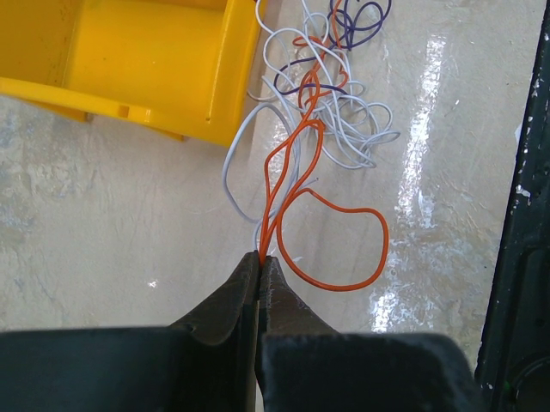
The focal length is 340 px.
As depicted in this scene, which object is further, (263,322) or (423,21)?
(423,21)

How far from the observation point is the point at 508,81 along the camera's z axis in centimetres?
24.0

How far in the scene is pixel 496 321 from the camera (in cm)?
23.9

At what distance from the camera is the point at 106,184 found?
0.281 metres

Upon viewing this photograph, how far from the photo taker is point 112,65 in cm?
27.9

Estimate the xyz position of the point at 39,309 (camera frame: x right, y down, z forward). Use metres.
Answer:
(-0.210, 0.088, 0.289)

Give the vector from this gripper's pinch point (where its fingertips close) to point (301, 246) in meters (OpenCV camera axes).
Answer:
(0.024, 0.005, 0.111)

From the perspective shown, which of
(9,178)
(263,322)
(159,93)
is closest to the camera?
(263,322)

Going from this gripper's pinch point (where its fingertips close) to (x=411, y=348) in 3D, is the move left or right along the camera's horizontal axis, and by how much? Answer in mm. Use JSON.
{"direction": "right", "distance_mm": 21}

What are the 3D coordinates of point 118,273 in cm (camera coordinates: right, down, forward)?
(-13.6, 5.4, 27.9)

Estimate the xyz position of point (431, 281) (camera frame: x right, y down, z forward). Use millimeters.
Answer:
(112, 54, 247)

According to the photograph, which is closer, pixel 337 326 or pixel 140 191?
pixel 337 326

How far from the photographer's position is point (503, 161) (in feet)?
0.788

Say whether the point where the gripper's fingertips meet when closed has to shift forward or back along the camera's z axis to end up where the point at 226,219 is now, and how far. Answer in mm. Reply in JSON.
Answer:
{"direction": "forward", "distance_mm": 119}

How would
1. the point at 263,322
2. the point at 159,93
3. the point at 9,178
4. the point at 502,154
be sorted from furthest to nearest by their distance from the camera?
the point at 9,178 > the point at 159,93 > the point at 502,154 > the point at 263,322

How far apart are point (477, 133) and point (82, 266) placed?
0.332 meters

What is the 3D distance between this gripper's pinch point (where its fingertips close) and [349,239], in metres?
0.123

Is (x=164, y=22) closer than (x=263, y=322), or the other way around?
(x=263, y=322)

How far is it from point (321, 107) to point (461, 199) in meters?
0.124

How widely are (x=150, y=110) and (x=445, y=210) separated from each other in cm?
21.2

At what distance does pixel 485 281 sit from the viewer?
241mm

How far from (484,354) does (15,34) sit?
406 millimetres

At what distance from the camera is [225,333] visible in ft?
0.221

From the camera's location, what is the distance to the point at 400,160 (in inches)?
9.85

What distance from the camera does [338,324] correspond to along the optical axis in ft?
0.838

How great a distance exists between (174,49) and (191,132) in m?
0.104

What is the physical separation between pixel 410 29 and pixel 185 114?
185 millimetres
